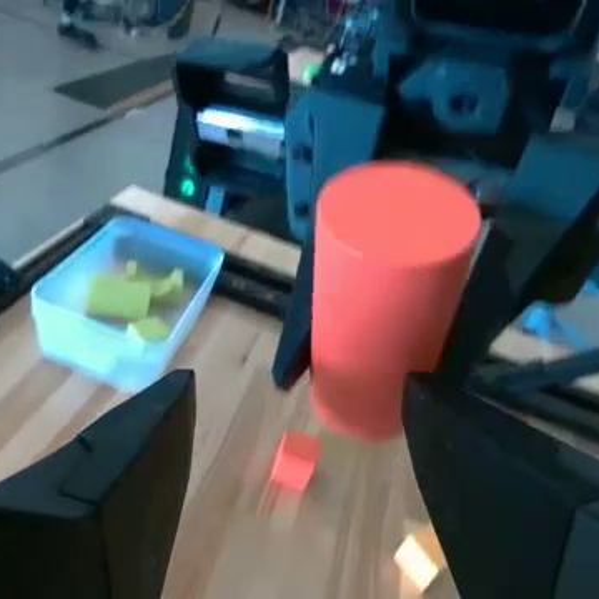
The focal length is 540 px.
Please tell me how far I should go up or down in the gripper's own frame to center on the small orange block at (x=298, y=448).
Down by 20.3 cm.
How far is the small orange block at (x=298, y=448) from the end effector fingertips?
34.3 cm.
